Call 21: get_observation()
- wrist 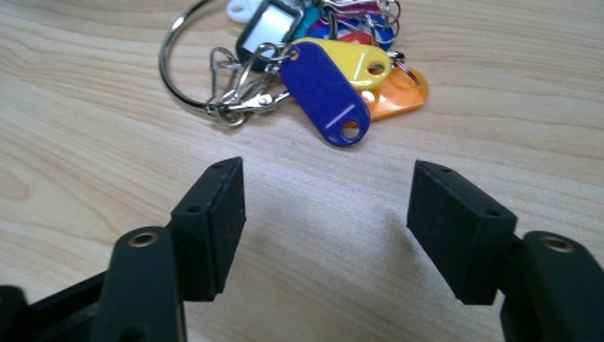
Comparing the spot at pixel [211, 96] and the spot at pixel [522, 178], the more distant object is the spot at pixel [211, 96].
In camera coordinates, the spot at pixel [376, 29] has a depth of 152 millimetres.
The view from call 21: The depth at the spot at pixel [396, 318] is 100 millimetres.
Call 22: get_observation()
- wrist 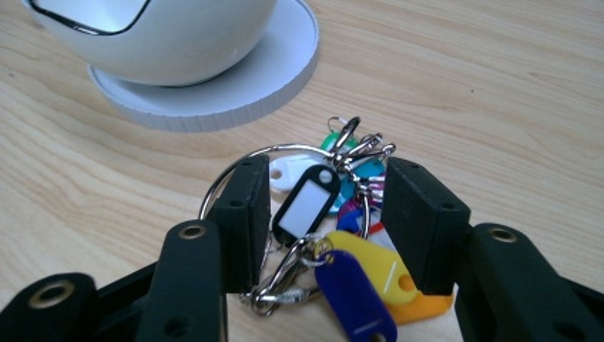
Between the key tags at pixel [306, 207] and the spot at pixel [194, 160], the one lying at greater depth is the spot at pixel [194, 160].
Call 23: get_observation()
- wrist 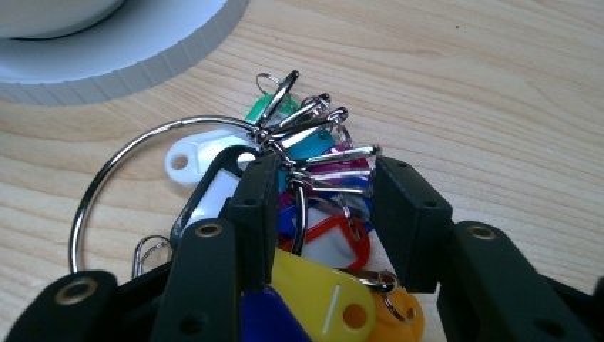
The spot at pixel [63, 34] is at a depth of 136 millimetres.
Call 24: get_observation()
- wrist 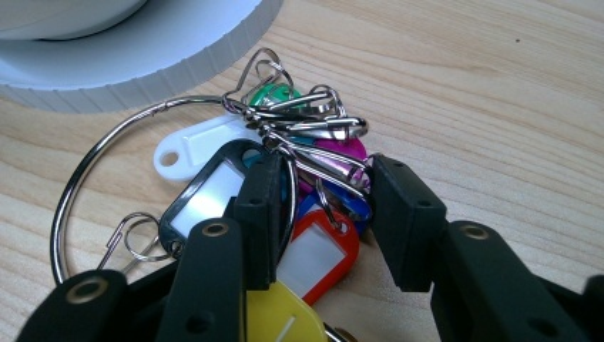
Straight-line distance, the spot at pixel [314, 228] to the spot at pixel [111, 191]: 81 millimetres.
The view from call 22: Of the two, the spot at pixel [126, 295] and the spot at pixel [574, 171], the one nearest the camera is the spot at pixel [126, 295].
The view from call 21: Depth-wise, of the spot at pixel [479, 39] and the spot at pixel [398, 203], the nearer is the spot at pixel [398, 203].
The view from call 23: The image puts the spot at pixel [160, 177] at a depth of 128 millimetres.
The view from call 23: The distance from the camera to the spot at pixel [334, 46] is 157 millimetres.
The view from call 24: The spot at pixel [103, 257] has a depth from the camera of 108 millimetres.
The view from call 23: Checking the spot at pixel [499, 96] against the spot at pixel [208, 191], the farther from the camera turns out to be the spot at pixel [499, 96].
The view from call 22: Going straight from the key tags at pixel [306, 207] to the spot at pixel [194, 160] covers 77 millimetres.
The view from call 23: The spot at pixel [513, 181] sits 128 millimetres from the camera.
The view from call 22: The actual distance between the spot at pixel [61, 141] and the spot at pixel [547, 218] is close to 290 millimetres.
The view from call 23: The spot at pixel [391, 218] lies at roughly 82 millimetres from the camera.
